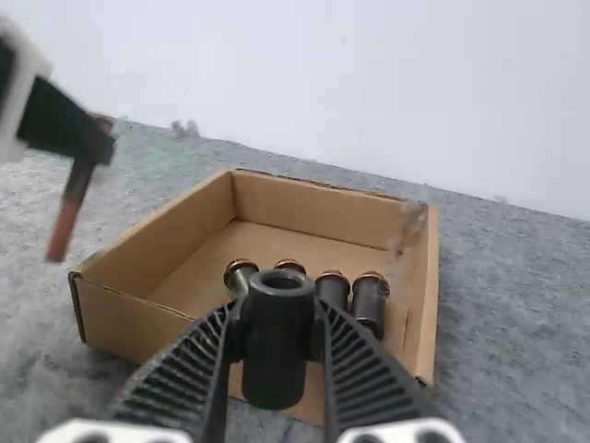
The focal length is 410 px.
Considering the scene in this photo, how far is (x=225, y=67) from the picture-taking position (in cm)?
50.3

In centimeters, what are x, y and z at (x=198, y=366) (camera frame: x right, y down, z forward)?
(-2.3, 3.2, 9.3)

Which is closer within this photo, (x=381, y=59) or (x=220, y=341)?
(x=220, y=341)

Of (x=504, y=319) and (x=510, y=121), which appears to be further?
(x=510, y=121)

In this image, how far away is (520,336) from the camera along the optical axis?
26.7cm

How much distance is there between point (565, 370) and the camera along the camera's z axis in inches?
9.70

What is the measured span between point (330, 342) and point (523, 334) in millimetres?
219

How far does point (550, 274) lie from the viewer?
338mm

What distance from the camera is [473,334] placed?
26.4 cm

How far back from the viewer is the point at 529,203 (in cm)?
45.3

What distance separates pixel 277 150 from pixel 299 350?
0.431 meters

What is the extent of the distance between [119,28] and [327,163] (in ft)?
1.053

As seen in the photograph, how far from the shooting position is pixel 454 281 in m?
0.313

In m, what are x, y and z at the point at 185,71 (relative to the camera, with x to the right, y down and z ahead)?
(-0.149, -0.190, 0.527)

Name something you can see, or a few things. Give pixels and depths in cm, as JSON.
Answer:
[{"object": "upright black sleeve", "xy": [276, 342], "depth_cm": 11.3}, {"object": "pale wall", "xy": [369, 83], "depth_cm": 44.8}, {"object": "held bolt", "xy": [71, 203], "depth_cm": 20.1}]

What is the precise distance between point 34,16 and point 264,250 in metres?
0.528

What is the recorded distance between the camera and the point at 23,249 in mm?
298

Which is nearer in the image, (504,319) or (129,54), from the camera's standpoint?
(504,319)
